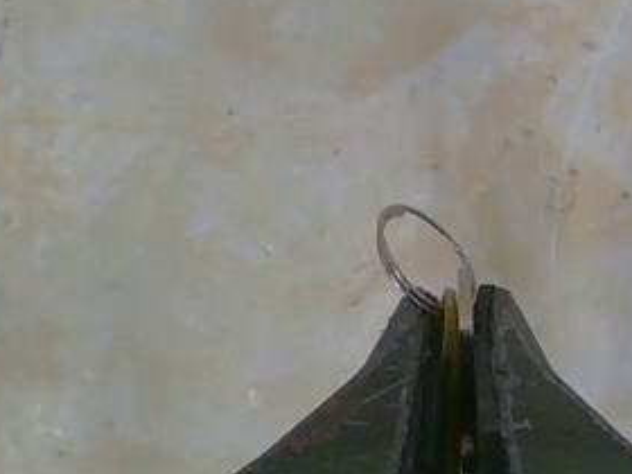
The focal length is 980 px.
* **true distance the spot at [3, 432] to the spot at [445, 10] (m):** 0.128
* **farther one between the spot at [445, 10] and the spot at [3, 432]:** spot at [3, 432]
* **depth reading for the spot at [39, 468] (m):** 0.220
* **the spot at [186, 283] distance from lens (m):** 0.208
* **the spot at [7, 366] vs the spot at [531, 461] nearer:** spot at [531, 461]
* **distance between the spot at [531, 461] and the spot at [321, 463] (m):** 0.018
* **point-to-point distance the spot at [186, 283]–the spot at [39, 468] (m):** 0.051
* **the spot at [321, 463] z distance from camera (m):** 0.084
